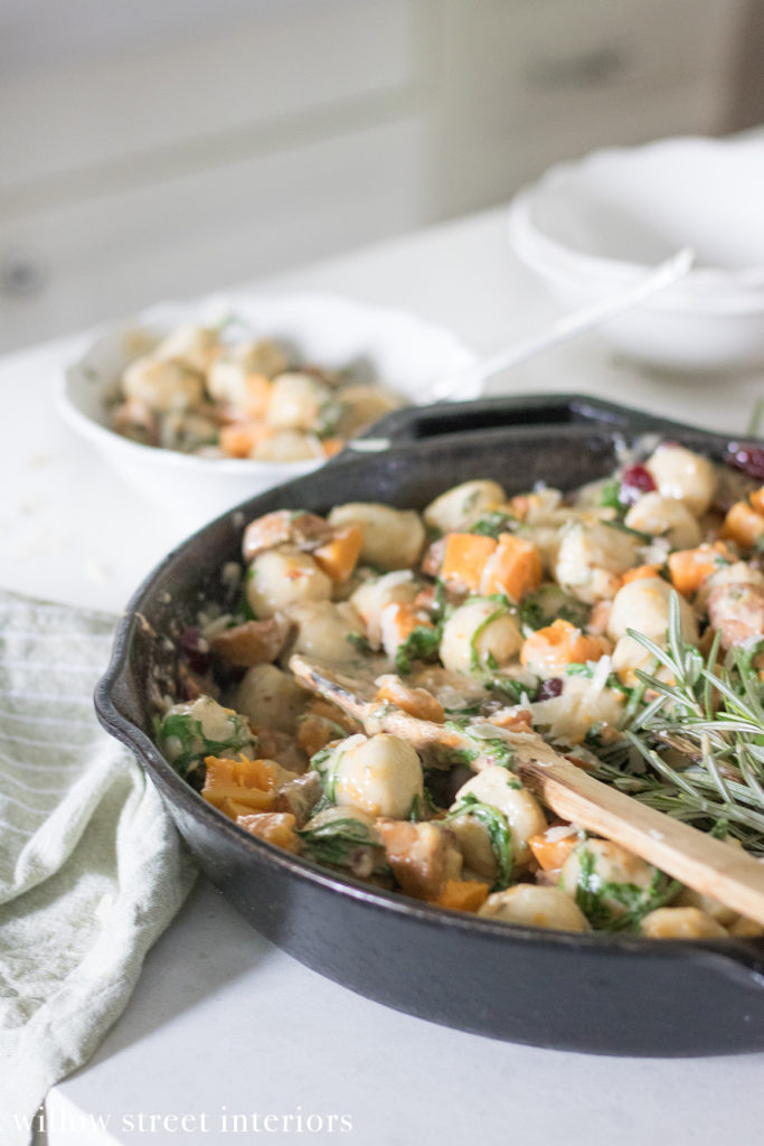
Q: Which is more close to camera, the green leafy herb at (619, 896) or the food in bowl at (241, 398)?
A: That's the green leafy herb.
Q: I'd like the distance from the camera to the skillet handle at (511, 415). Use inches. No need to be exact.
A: Roughly 28 in.
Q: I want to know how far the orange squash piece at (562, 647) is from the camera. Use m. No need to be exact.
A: Around 0.61 m.
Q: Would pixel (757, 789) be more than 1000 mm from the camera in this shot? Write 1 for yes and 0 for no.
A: 0
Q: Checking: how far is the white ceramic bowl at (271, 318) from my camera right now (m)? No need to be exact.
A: Approximately 0.86 m.
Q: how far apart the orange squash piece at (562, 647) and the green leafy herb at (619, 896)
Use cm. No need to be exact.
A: About 11 cm, straight-line.
